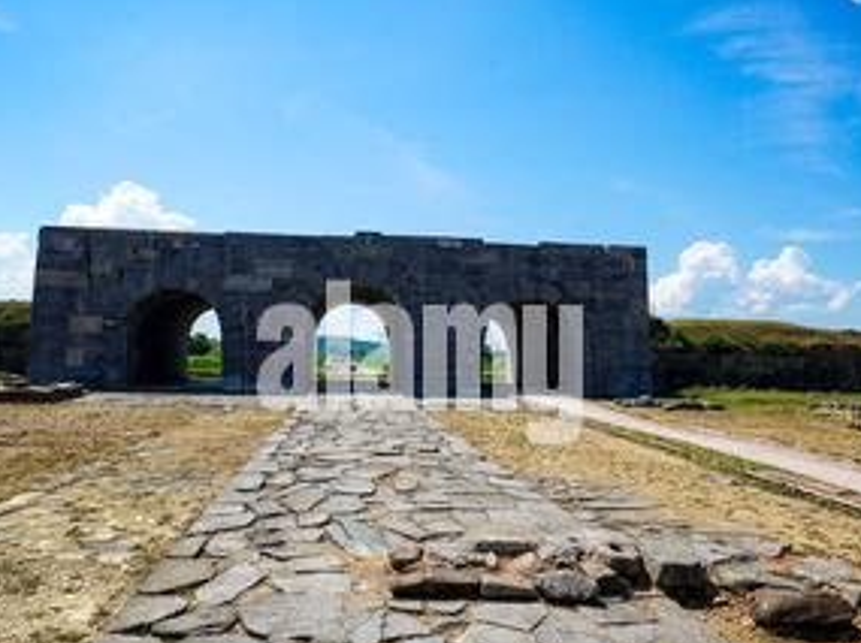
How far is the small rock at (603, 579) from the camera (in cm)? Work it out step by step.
Endpoints: (581, 565), (629, 596)
Actual size ≈ 33.5 cm
Size in pixels = √((629 − 581)² + (596 − 565)²) = 57 px
Focal length ≈ 640 px
Distance = focal length × actual size / size in pixels = 640 × 33.5 / 57 = 376.1 cm
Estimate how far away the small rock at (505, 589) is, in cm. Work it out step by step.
Endpoints: (480, 589), (537, 592)
Actual size ≈ 33.0 cm
Size in pixels = √((537 − 480)² + (592 − 589)²) = 57 px
Distance = focal length × actual size / size in pixels = 640 × 33.0 / 57 = 370.5 cm
